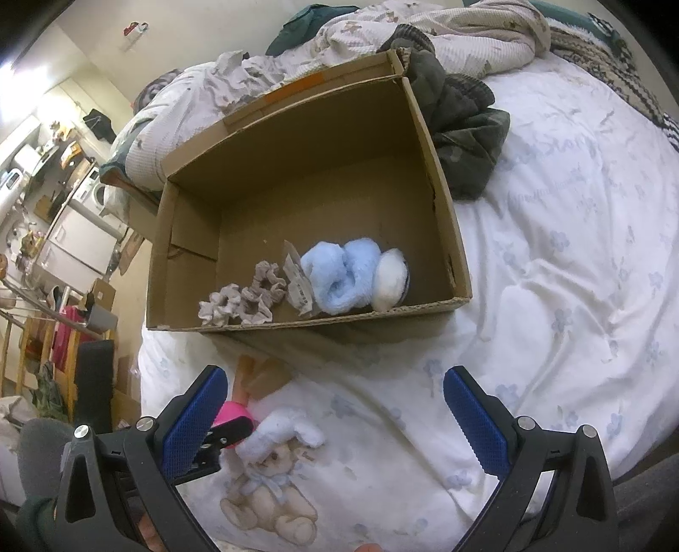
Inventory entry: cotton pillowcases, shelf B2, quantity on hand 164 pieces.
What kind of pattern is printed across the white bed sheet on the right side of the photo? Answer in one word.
Floral

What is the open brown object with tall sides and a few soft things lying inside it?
It is a cardboard box.

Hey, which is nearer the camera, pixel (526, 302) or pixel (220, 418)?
pixel (526, 302)

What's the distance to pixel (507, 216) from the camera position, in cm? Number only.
21.6

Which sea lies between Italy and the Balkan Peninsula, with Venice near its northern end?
It is the Adriatic Sea.

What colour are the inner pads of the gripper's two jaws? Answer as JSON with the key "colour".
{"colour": "blue"}

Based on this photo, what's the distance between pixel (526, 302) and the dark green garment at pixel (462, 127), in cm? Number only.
18.8

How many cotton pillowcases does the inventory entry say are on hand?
The entry lists 164 pieces on hand.

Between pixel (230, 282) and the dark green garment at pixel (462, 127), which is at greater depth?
pixel (230, 282)

